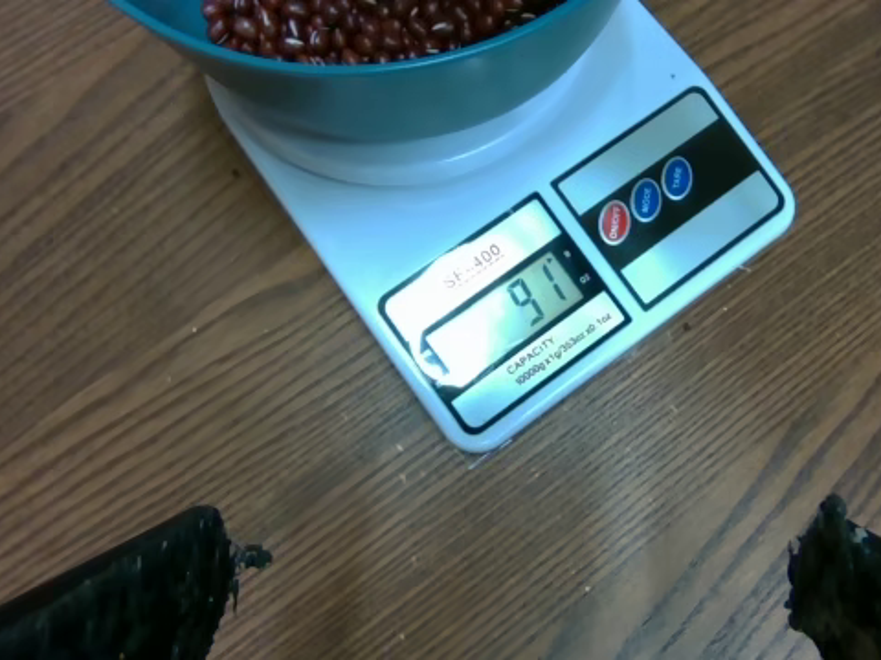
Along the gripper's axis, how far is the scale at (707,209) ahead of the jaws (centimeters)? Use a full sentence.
The forward distance from the fingertips along the approach axis to the scale at (707,209) is 13.9 cm.
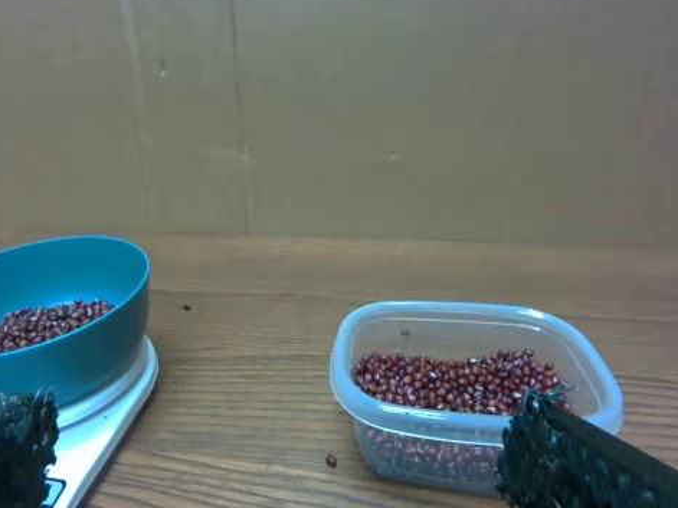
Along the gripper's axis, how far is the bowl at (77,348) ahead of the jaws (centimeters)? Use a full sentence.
The forward distance from the fingertips along the approach axis to the bowl at (77,348) is 15.7 cm.
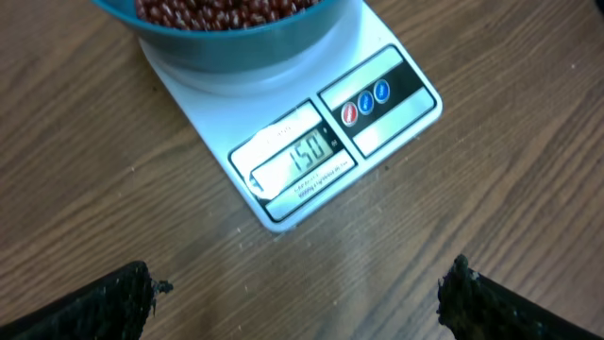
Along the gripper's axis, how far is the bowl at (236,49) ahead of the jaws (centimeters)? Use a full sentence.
The forward distance from the fingertips along the approach axis to the bowl at (236,49) is 7.9 cm.
